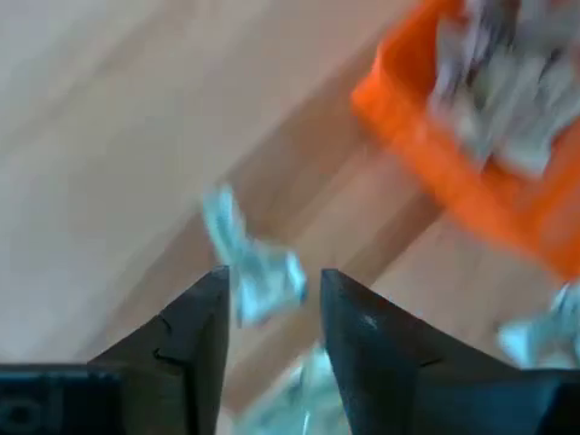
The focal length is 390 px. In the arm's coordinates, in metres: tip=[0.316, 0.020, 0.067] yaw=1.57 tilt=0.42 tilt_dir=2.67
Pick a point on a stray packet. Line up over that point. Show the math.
Stray packet: at (264, 266)
Spot straight below the gripper: (236, 267)
Gap right in the picture ~ 0.012 m
Gap up in the picture ~ 0.000 m
Picture right, in the arm's axes = (cos(yaw), sin(yaw)) = (cos(1.57), sin(1.57)) = (0.001, 1.000)
Picture up, in the arm's axes = (-sin(yaw), cos(yaw)) = (-1.000, 0.001)
Move = gap right * picture right + gap up * picture up = 0.012 * (0.001, 1.000) + 0.000 * (-1.000, 0.001) = (0.000, 0.012) m
New position = tip + move = (0.316, 0.020) + (0.000, 0.012) = (0.316, 0.032) m
Distance to move = sqrt(0.000**2 + 0.012**2) = 0.012 m
Lined up already (within 0.02 m)? 0.012 < 0.02, so yes
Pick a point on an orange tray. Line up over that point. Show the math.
Orange tray: at (554, 216)
Spot straight below the gripper: (236, 267)
Gap right in the picture ~ 0.129 m
Gap up in the picture ~ 0.021 m
Picture right, in the arm's axes = (cos(yaw), sin(yaw)) = (cos(1.57), sin(1.57)) = (0.001, 1.000)
Picture up, in the arm's axes = (-sin(yaw), cos(yaw)) = (-1.000, 0.001)
Move = gap right * picture right + gap up * picture up = 0.129 * (0.001, 1.000) + 0.021 * (-1.000, 0.001) = (-0.021, 0.129) m
New position = tip + move = (0.316, 0.020) + (-0.021, 0.129) = (0.295, 0.149) m
Distance to move = sqrt((-0.021)**2 + 0.129**2) = 0.131 m
Lined up already (within 0.02 m)? 0.131 >= 0.02, so no
